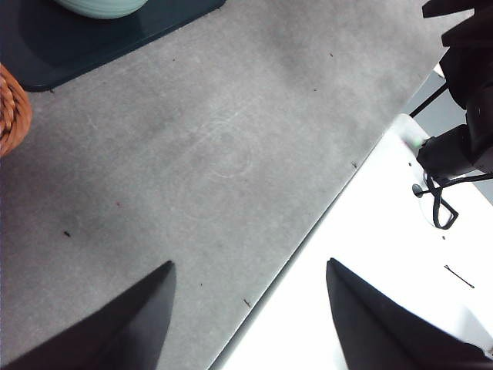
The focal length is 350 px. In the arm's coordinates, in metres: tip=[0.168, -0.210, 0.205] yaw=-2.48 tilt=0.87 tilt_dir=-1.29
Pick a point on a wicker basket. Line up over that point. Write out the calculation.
Wicker basket: at (16, 113)
Spot straight below the gripper: (158, 313)
Gap right in the picture ~ -0.113 m
Gap up in the picture ~ 0.110 m
Picture right, in the arm's axes = (cos(yaw), sin(yaw)) = (cos(-2.48), sin(-2.48)) = (-0.789, -0.614)
Picture up, in the arm's axes = (-sin(yaw), cos(yaw)) = (0.614, -0.789)
Move = gap right * picture right + gap up * picture up = -0.113 * (-0.789, -0.614) + 0.110 * (0.614, -0.789) = (0.157, -0.017) m
Target = tip + move = (0.168, -0.210) + (0.157, -0.017) = (0.325, -0.227) m
Length of the move = sqrt(0.157**2 + (-0.017)**2) = 0.158 m
Lined up before the move (within 0.02 m)? 0.158 >= 0.02, so no
